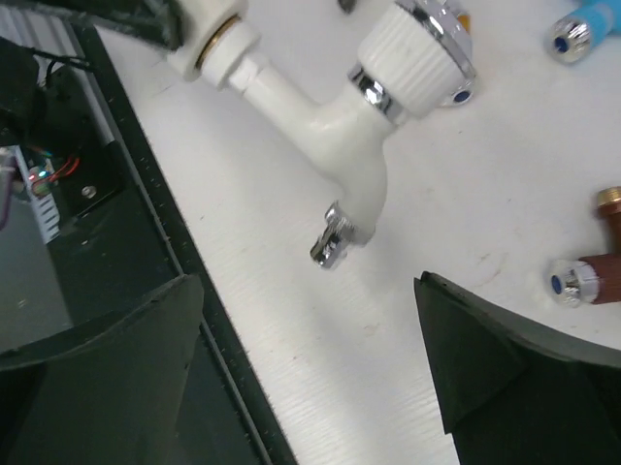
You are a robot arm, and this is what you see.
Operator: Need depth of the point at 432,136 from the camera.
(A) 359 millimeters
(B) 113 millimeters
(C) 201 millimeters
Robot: A
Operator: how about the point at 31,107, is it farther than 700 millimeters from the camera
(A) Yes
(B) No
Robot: B
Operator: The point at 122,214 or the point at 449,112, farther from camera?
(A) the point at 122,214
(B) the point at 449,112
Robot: A
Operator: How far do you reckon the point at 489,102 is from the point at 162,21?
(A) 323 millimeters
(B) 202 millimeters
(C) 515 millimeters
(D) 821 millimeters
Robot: A
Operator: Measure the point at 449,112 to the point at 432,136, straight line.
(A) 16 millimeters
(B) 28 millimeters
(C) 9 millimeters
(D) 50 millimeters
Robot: B
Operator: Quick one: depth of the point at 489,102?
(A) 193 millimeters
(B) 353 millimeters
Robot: B
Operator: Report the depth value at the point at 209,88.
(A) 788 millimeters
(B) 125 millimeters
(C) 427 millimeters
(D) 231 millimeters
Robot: C
